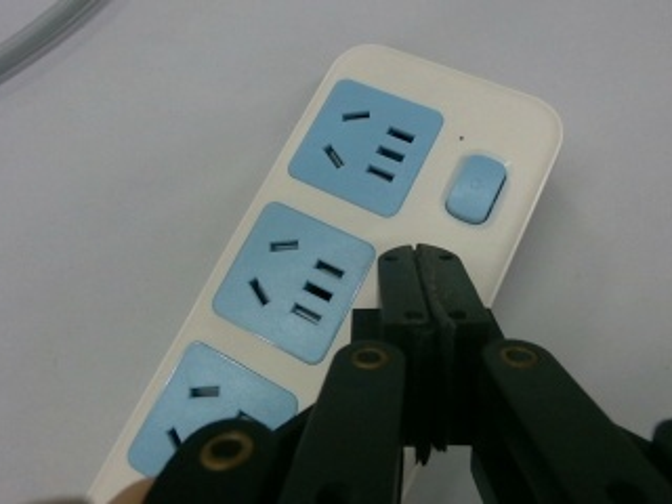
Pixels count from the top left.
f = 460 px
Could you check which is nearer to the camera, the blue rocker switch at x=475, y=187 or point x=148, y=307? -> the blue rocker switch at x=475, y=187
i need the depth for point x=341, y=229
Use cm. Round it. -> 12 centimeters
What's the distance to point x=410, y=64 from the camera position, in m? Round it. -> 0.13 meters
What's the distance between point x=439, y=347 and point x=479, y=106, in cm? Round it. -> 8 centimeters
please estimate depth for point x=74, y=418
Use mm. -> 157 millimeters
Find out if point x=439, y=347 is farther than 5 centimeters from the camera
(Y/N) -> Y
